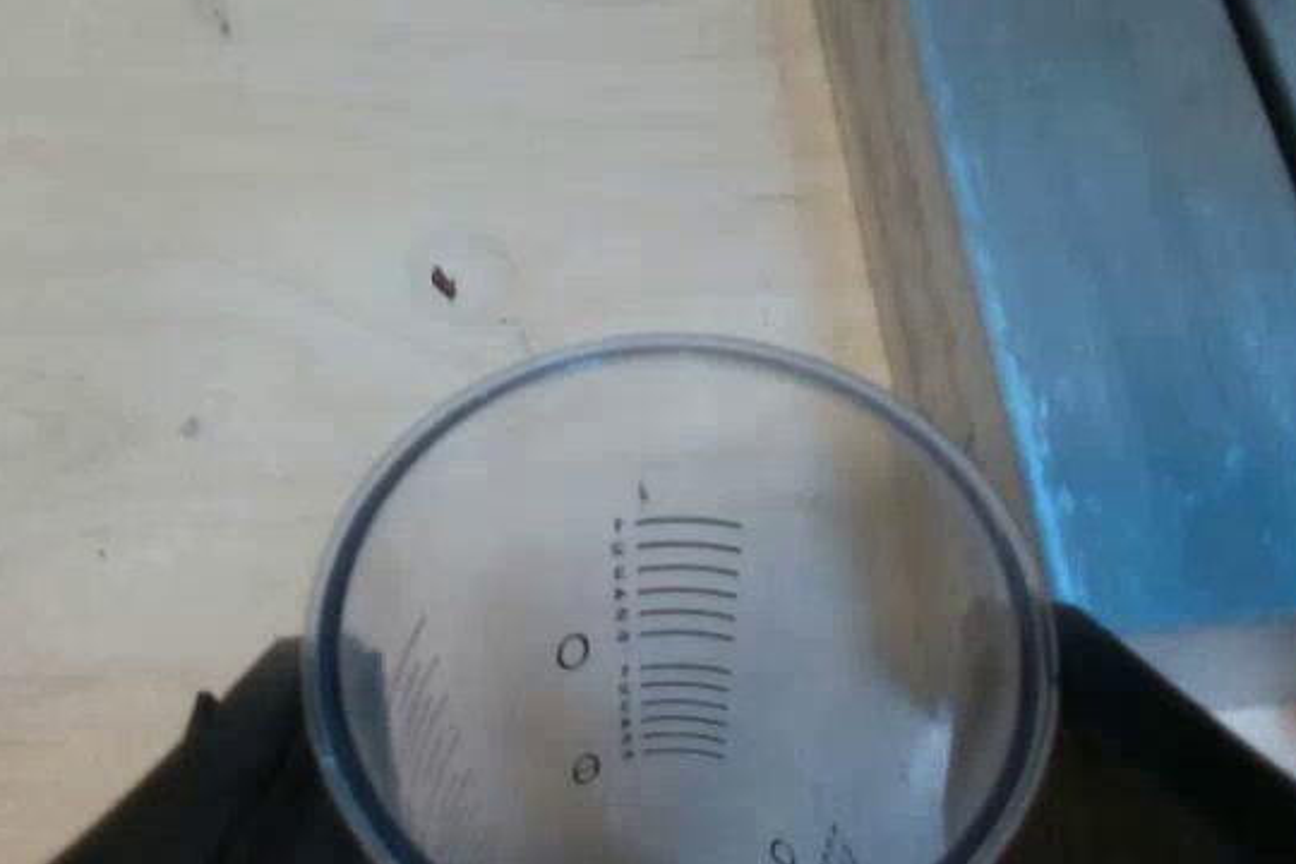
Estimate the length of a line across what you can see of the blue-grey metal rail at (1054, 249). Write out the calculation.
True size ≈ 6.6 cm
Endpoints: (885, 313), (1282, 163)
Size in the image = √((1282 − 885)² + (313 − 163)²) = 424 px
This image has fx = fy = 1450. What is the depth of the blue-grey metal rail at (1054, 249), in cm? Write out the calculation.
Depth = focal length × true size / size in the image = 1450 × 6.6 / 424 = 22.6 cm
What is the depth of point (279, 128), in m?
0.279
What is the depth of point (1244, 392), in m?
0.198
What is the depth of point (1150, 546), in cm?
18.7
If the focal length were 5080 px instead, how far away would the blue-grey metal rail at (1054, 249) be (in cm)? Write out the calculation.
Depth = focal length × true size / size in the image = 5080 × 6.6 / 424 = 79.1 cm
